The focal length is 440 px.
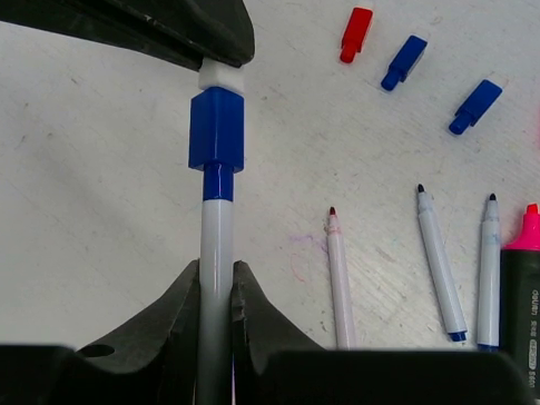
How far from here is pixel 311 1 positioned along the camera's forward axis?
1.001 feet

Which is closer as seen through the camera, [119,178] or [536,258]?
[536,258]

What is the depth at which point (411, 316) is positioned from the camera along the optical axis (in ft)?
0.803

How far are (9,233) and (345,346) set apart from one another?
234mm

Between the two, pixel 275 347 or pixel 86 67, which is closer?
pixel 275 347

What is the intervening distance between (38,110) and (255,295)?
27.4cm

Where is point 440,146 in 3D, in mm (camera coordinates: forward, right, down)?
(269, 101, -33)

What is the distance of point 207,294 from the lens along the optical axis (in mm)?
113

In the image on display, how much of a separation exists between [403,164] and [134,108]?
0.597 ft

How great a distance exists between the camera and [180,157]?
28.6 cm

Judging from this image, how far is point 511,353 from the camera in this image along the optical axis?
0.224m

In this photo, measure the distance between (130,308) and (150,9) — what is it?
206mm

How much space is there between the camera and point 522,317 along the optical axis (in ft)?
0.742

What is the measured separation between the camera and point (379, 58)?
11.34 inches

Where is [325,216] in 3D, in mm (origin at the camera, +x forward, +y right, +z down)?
(265, 33, 9)

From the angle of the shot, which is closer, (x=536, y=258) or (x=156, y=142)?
(x=536, y=258)

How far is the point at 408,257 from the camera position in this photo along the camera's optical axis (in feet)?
0.832

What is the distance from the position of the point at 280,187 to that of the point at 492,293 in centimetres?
13.1

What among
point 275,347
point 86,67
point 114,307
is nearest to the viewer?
point 275,347

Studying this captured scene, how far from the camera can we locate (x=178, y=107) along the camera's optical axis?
11.67 inches

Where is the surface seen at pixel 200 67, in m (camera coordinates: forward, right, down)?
(0.131, -0.021, -0.040)

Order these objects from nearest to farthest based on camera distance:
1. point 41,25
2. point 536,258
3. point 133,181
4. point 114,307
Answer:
1. point 41,25
2. point 536,258
3. point 114,307
4. point 133,181

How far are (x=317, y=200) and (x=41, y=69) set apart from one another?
229mm
